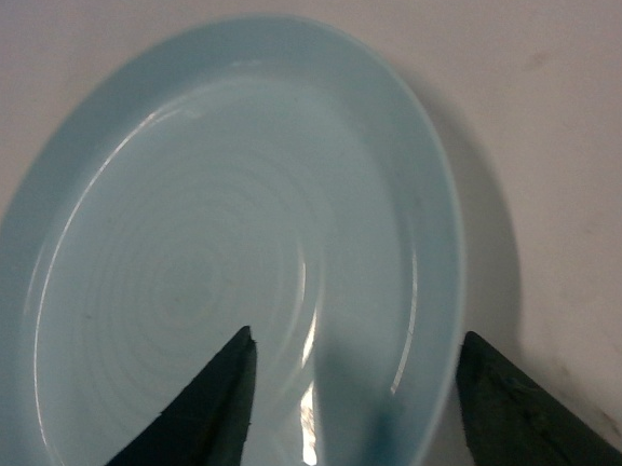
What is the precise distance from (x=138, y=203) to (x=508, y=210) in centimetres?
13.3

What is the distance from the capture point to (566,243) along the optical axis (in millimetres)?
103

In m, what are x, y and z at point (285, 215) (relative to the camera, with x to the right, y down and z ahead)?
(-0.008, -0.006, 0.138)

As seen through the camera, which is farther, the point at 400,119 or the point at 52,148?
the point at 52,148

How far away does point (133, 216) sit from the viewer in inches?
6.71

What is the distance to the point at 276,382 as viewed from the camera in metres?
0.123

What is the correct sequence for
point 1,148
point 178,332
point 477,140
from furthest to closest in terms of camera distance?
1. point 1,148
2. point 178,332
3. point 477,140

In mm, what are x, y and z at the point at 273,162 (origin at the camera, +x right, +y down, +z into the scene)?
(-12, -24, 146)

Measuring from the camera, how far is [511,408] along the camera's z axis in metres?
0.074

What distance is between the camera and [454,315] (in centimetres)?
10.3

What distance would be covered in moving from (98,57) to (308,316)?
0.588 feet

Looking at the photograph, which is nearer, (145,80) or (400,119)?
(400,119)

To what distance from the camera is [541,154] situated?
0.365 ft

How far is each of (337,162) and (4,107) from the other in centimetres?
22.0

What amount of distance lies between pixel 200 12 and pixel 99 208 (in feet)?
0.315

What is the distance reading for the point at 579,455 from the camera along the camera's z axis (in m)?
0.064

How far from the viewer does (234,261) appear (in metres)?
0.141

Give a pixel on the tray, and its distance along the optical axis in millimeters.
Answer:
(213, 225), 150 millimeters
